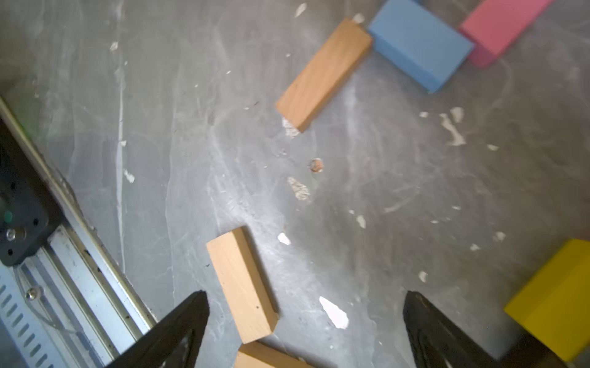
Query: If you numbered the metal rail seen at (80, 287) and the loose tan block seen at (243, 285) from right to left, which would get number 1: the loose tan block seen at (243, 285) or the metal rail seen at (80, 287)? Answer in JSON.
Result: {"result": "the loose tan block"}
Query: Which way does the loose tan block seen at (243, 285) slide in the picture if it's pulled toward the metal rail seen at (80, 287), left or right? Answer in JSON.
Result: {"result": "left"}
